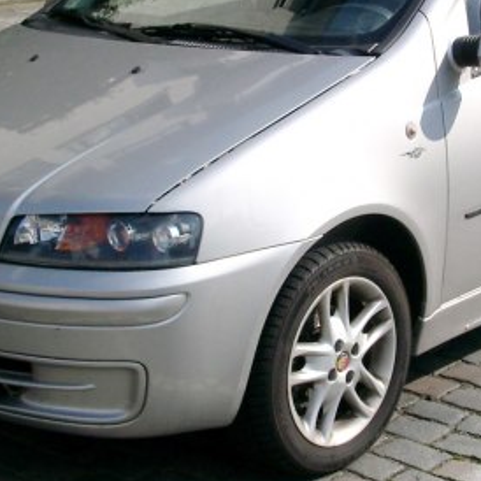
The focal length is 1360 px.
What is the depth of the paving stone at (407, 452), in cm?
408.6
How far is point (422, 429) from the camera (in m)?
4.254
